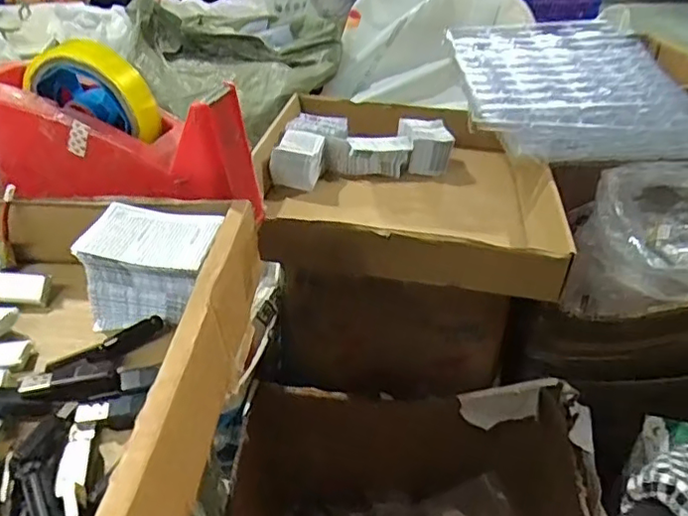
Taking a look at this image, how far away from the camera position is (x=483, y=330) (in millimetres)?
790

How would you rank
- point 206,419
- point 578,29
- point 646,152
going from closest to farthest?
point 206,419 < point 646,152 < point 578,29

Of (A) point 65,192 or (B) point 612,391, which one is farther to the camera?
(B) point 612,391

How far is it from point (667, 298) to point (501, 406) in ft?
0.811

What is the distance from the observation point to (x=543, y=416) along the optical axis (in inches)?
31.95

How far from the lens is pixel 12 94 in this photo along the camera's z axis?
0.389 metres

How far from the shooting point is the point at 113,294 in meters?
0.335

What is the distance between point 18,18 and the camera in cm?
210.0

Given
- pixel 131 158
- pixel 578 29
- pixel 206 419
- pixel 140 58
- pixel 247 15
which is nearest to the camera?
pixel 206 419

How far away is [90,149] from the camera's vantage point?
383 millimetres

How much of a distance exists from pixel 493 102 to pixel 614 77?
0.157 metres

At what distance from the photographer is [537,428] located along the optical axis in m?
0.828

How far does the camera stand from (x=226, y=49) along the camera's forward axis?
1.361m

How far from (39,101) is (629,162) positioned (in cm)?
66.4

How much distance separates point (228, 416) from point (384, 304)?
25.4 cm

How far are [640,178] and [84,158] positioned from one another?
0.673 metres

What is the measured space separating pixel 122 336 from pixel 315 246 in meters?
0.306

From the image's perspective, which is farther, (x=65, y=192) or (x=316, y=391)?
(x=316, y=391)

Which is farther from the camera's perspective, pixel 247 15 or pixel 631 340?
pixel 247 15

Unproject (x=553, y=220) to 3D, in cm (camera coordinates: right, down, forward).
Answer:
(23.6, -4.2, 66.7)

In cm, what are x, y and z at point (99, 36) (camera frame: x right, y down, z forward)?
(-64.7, -58.7, 152.3)

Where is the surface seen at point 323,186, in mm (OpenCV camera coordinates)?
(-28, -96, 779)

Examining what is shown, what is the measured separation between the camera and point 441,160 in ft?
2.752
